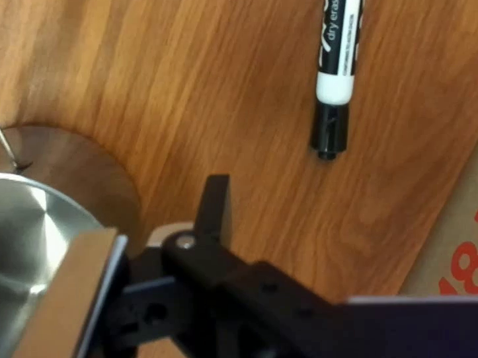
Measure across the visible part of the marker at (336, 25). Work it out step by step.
True size ≈ 1.7 cm
Edge pixels: (322, 24), (360, 29)
Apparent size = √((360 - 322)² + (29 - 24)²) = 38 px
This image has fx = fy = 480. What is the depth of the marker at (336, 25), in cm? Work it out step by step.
Depth = focal length · true size / apparent size = 480 · 1.7 / 38 = 21.5 cm
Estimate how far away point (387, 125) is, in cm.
24.5
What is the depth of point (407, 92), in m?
0.241
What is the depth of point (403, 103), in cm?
24.3
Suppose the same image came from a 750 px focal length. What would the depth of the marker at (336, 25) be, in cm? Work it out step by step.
Depth = focal length · true size / apparent size = 750 · 1.7 / 38 = 33.6 cm
